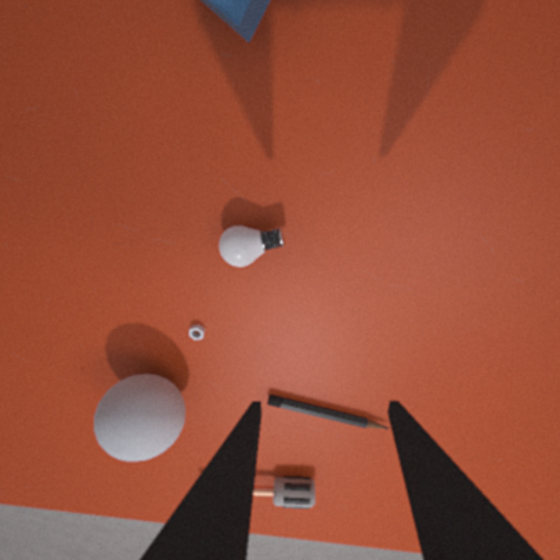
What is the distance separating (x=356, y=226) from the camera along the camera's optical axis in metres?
0.195

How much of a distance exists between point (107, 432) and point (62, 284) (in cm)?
10.4

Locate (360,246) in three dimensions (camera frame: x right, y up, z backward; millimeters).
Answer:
(51, 20, -200)

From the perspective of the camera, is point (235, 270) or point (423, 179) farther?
point (235, 270)

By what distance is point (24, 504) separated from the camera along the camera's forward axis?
13.92 inches

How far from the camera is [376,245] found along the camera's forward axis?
7.84 inches

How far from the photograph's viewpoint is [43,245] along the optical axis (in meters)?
0.214

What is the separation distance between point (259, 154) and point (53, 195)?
124 millimetres

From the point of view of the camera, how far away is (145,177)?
192 millimetres

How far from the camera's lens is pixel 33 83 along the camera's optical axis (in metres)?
0.177

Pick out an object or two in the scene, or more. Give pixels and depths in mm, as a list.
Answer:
- ball (140, 418): 207 mm
- pencil (322, 412): 254 mm
- screwdriver (291, 492): 285 mm
- bulb (248, 244): 183 mm
- nut (197, 335): 234 mm

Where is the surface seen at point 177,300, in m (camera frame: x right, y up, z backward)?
(-0.070, -0.015, -0.225)

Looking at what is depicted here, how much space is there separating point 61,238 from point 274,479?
0.283 meters

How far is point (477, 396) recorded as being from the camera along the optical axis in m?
0.246

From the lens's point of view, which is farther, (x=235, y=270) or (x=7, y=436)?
(x=7, y=436)

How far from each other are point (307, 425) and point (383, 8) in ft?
0.911

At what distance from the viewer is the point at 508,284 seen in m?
0.204

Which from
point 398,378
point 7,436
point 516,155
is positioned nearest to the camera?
point 516,155
